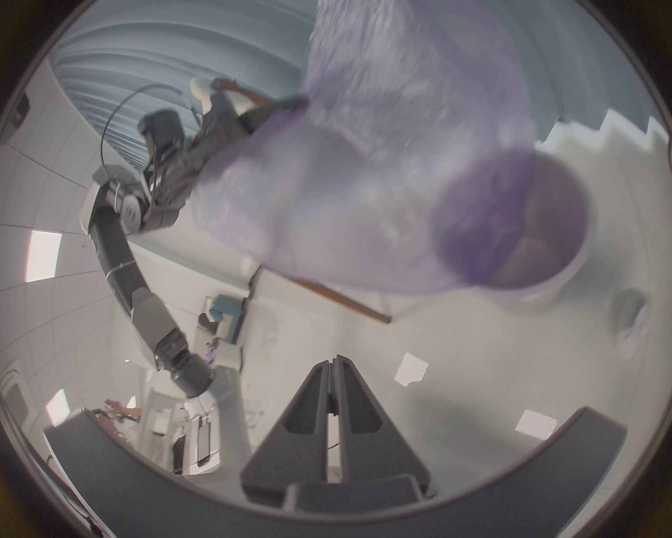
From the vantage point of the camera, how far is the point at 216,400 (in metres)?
0.257

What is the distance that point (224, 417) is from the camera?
0.236 metres

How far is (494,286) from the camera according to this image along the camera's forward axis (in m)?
0.339
